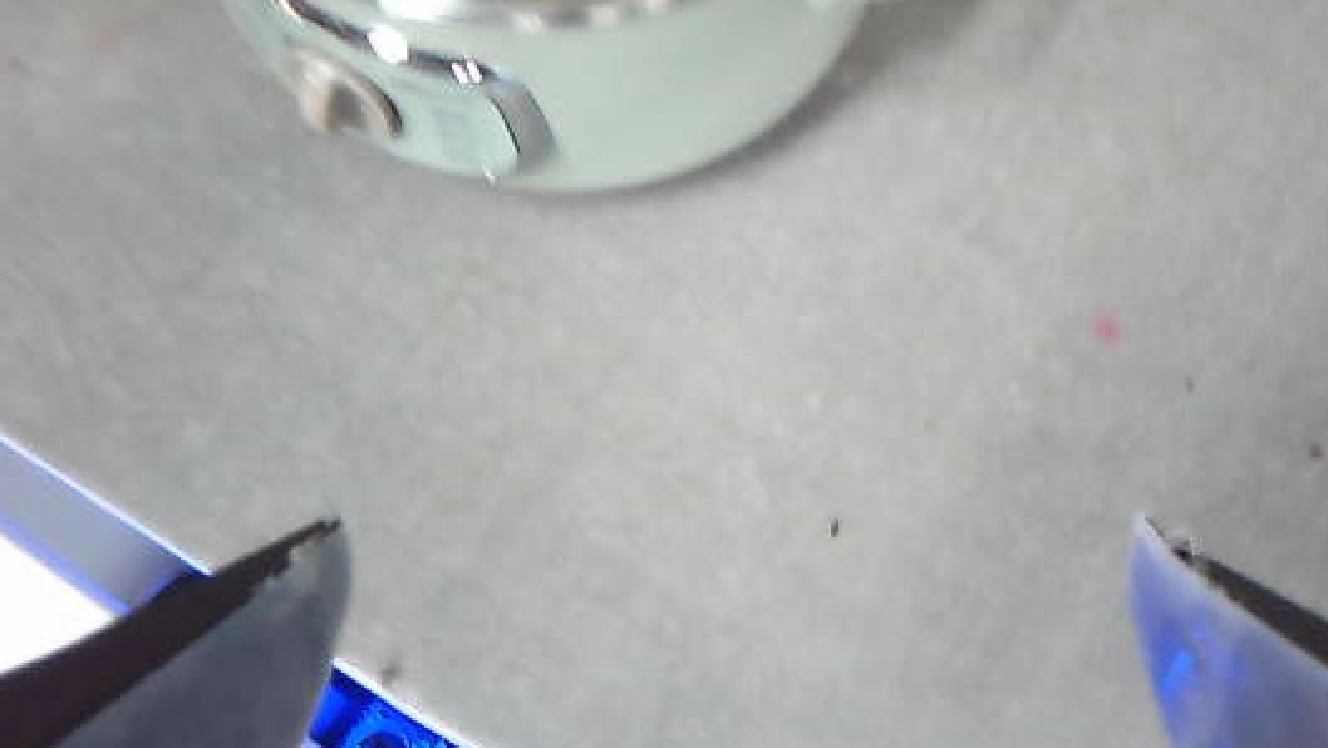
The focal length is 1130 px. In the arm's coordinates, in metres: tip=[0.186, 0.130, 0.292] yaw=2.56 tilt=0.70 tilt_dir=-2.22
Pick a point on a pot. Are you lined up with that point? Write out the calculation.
Pot: at (571, 13)
Going straight down, the gripper lands at: (704, 658)
Error right in the image ≈ -0.046 m
Error up in the image ≈ 0.168 m
Image right, in the arm's axes = (cos(yaw), sin(yaw)) = (cos(2.56), sin(2.56)) = (-0.836, 0.549)
Image up, in the arm's axes = (-sin(yaw), cos(yaw)) = (-0.549, -0.836)
Move = error right × image right + error up × image up = -0.046 × (-0.836, 0.549) + 0.168 × (-0.549, -0.836) = (-0.054, -0.166) m
Goal = tip + move = (0.186, 0.130) + (-0.054, -0.166) = (0.132, -0.036) m
Length of the move = √((-0.054)² + (-0.166)²) = 0.175 m
Lined up (within 0.02 m)? 0.175 ≥ 0.02, so no
